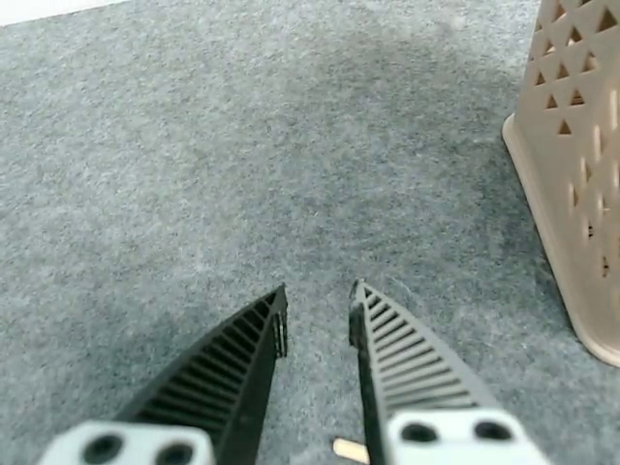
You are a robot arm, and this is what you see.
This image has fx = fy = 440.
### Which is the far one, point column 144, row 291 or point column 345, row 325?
Point column 144, row 291.

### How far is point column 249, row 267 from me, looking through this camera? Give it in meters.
Approximately 0.217 m.

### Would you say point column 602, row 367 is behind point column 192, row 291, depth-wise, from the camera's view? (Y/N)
N.

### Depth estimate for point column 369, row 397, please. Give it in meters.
Approximately 0.085 m.

